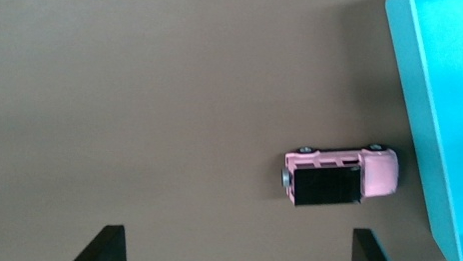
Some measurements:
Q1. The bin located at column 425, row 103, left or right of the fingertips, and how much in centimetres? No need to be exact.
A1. right 16 cm

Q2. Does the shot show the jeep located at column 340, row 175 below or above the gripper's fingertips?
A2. above

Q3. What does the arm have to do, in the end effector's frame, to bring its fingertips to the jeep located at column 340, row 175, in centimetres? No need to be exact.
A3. right 9 cm, down 5 cm, forward 23 cm

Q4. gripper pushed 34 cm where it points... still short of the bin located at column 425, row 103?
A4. no

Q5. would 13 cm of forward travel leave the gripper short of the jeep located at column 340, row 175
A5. yes

